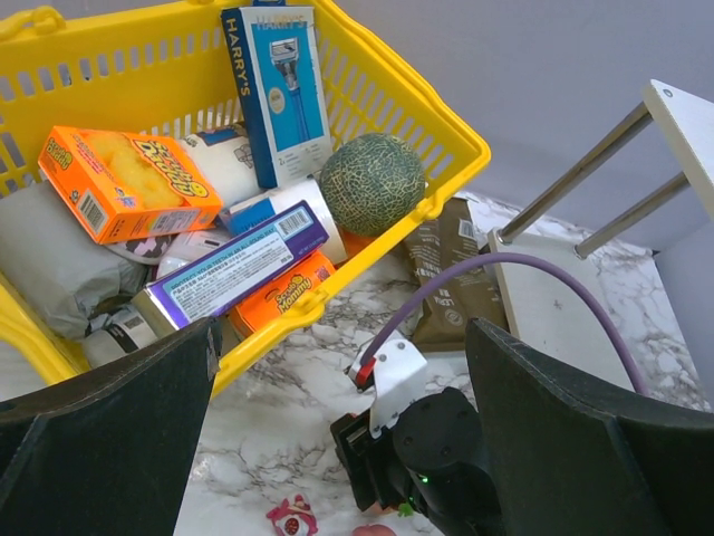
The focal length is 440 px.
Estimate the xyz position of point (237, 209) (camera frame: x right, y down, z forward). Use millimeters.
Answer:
(-138, -72, 489)

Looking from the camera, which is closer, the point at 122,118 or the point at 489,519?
the point at 489,519

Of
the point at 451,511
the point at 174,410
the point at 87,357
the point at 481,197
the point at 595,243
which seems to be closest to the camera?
the point at 174,410

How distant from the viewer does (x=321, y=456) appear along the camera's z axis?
49.2 cm

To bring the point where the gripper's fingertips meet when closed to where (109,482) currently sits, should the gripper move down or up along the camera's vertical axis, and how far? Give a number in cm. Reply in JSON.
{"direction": "down", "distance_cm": 2.2}

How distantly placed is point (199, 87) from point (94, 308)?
0.891 ft

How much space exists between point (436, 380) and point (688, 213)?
68.3 cm

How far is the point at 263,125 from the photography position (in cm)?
48.6

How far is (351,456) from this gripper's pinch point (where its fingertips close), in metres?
0.259

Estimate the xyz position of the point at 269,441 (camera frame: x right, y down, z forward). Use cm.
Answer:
(-10.0, 18.5, 47.9)

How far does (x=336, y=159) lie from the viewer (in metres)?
0.472

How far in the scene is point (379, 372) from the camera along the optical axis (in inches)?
13.46

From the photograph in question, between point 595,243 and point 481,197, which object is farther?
point 481,197

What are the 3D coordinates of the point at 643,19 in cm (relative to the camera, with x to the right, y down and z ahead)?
(36.9, -33.0, 56.3)

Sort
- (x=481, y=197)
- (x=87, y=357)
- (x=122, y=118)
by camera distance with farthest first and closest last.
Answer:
(x=481, y=197) → (x=122, y=118) → (x=87, y=357)

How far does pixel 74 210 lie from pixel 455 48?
1.681 feet

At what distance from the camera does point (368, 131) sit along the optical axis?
0.554 m

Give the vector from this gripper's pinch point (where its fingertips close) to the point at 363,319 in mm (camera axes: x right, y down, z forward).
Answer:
(11, 45, 451)

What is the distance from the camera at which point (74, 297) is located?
382mm

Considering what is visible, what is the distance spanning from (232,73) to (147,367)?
50.6cm

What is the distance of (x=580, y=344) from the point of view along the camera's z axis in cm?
63.6

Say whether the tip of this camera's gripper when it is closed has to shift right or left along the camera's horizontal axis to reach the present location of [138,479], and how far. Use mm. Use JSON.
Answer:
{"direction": "left", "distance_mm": 42}

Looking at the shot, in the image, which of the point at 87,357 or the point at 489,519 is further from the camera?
the point at 87,357

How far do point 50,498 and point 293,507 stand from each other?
0.398 metres

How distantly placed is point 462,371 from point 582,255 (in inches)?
12.39

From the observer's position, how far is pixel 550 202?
605mm

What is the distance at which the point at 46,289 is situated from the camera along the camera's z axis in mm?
380
